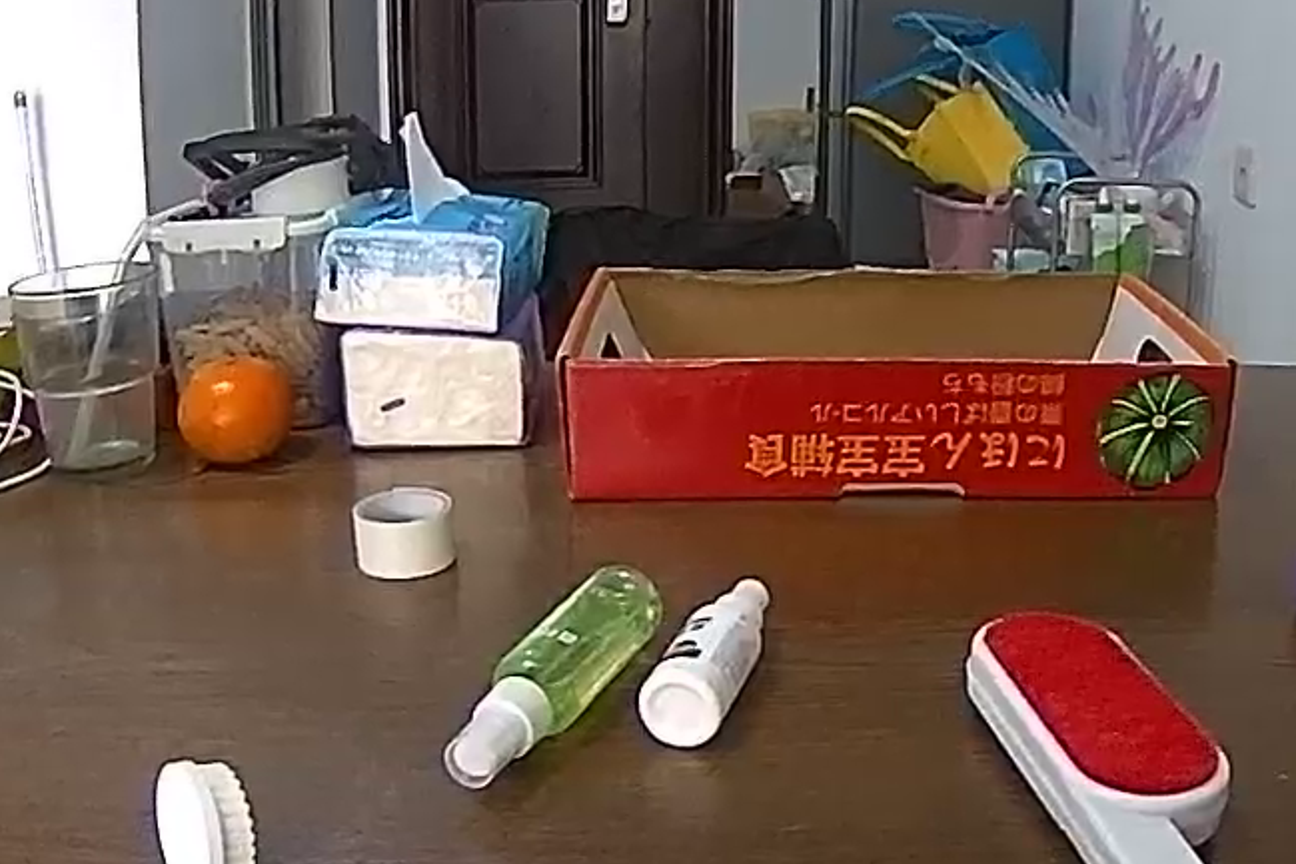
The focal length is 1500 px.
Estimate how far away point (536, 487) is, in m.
0.726
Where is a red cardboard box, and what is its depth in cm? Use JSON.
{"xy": [697, 386], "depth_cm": 69.2}
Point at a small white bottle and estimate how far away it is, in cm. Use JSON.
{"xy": [685, 701], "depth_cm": 48.8}
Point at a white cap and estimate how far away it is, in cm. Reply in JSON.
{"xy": [210, 845], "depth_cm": 38.2}
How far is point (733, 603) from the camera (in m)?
0.544
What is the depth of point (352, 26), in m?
4.321
